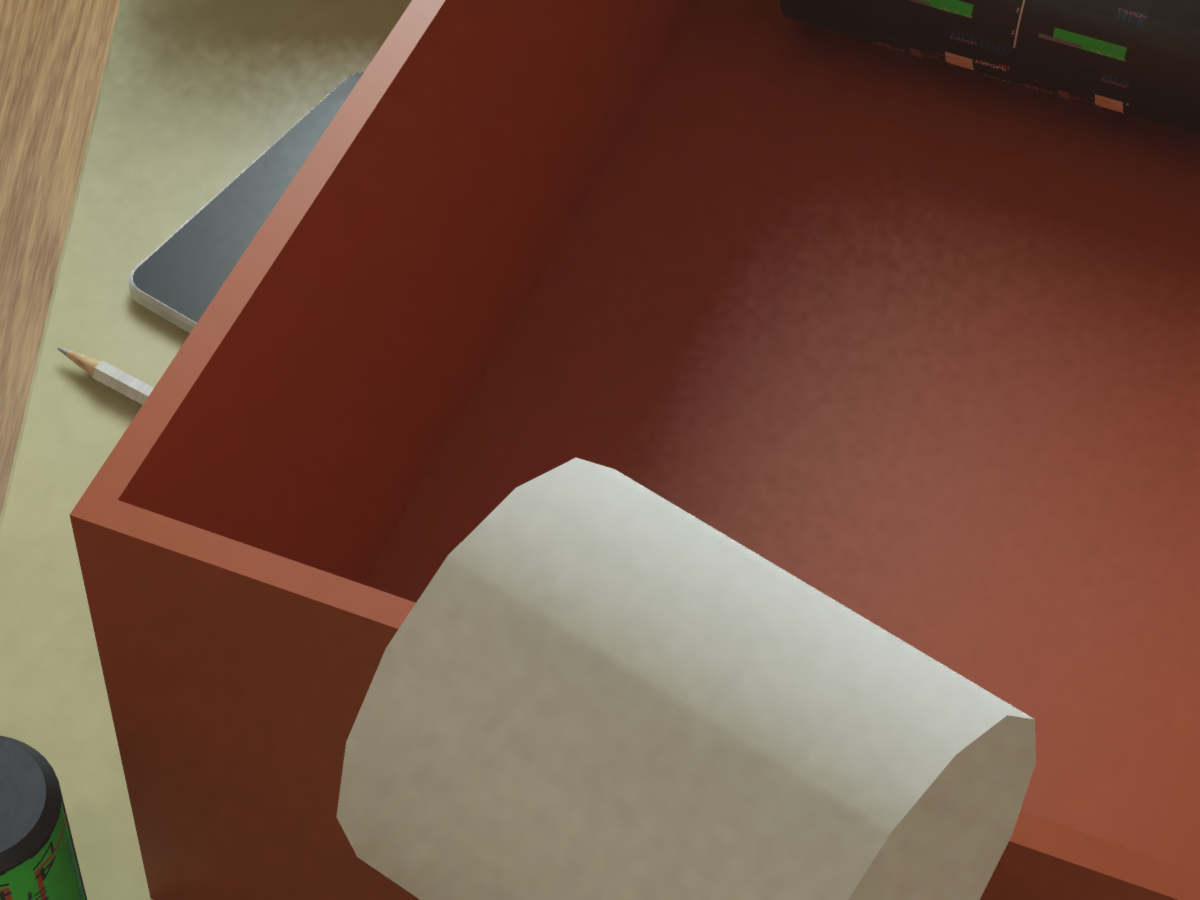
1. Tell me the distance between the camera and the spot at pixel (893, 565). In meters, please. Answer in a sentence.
The spot at pixel (893, 565) sits about 1.20 m away.
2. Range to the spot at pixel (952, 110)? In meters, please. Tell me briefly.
About 1.36 m.
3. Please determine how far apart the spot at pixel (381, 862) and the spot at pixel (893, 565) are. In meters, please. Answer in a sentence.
It comes to 0.65 m.
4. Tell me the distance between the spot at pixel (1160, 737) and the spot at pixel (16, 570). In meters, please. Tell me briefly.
roughly 0.43 m
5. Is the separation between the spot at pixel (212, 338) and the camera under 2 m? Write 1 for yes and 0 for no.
1
